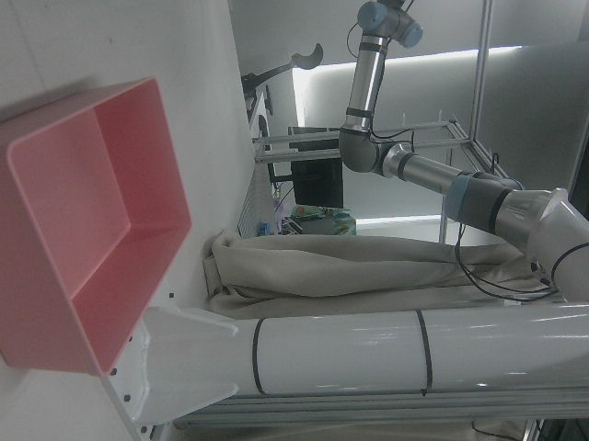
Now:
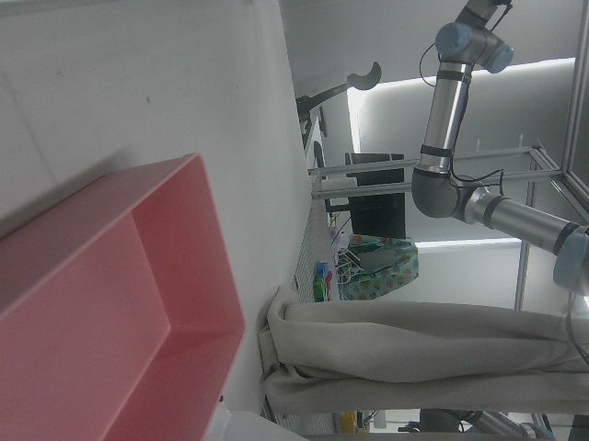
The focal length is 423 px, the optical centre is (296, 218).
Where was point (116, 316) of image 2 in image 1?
[89, 201]
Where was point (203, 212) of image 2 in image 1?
[158, 126]
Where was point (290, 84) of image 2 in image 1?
[234, 53]
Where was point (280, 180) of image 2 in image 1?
[224, 137]
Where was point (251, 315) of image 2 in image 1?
[198, 242]
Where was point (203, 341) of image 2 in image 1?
[158, 233]
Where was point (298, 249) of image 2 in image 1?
[241, 203]
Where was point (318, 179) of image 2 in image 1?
[262, 147]
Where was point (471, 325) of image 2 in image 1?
[381, 252]
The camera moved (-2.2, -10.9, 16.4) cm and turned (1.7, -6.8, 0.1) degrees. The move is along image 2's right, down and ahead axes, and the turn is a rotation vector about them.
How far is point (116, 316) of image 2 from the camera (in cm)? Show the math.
Same point in image 1: (89, 201)
Lens distortion: small
Without the rotation = (89, 201) rotated by (-1.7, 6.8, -0.1) degrees = (148, 214)
Parallax in y = 214 - 316 = -102 px
Pixels from centre = 214 - 218 = -4 px
Depth = (focal length * move down - pixels from centre * move ahead) / parallax = (423 * (-10.9) - (-4) * 16.4) / (-102) = (-4610.7 - (-65.6)) / (-102) = -4545.1 / (-102) = 44.6 cm
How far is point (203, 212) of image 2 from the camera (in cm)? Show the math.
Same point in image 1: (158, 126)
Lens distortion: small
Without the rotation = (158, 126) rotated by (-1.7, 6.8, -0.1) degrees = (212, 142)
Parallax in y = 142 - 212 = -70 px
Pixels from centre = 142 - 218 = -76 px
Depth = (focal length * move down - pixels from centre * move ahead) / parallax = (423 * (-10.9) - (-76) * 16.4) / (-70) = (-4610.7 - (-1246.4)) / (-70) = -3364.3 / (-70) = 48.1 cm
